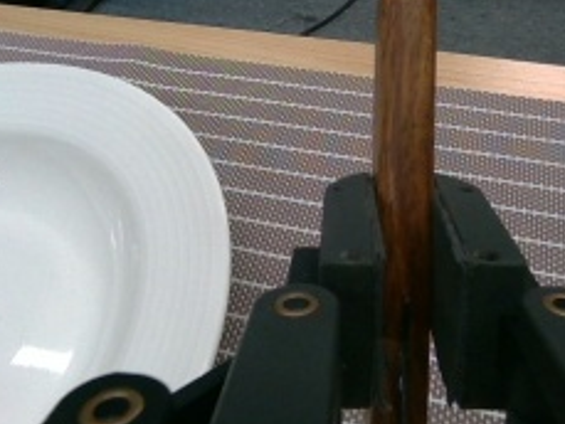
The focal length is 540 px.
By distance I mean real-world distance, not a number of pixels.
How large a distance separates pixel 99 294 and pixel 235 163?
74 millimetres

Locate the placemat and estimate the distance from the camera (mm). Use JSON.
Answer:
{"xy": [521, 156], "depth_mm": 209}

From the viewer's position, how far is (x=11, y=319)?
0.643 ft

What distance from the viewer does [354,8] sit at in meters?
1.38

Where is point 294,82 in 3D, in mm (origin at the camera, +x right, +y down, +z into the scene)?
(7, -61, 253)

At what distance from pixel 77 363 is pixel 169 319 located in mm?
43

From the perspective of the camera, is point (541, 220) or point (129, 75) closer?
point (541, 220)

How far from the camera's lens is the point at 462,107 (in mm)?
229

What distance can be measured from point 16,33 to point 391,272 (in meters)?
0.29

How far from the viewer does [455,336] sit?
0.249 ft

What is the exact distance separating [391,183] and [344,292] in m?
0.02

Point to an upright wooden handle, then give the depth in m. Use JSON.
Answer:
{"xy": [403, 141], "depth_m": 0.090}

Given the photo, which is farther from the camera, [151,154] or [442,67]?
[442,67]

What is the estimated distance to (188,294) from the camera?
16.0 centimetres

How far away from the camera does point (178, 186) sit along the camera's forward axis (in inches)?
7.23

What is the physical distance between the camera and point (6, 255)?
211 mm

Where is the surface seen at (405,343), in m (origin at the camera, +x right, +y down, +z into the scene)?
(0.021, 0.022, 0.089)

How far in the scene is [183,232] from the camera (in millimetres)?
173

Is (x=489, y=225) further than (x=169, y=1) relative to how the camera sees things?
No

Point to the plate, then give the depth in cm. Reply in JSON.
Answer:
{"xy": [16, 252], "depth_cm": 21.1}
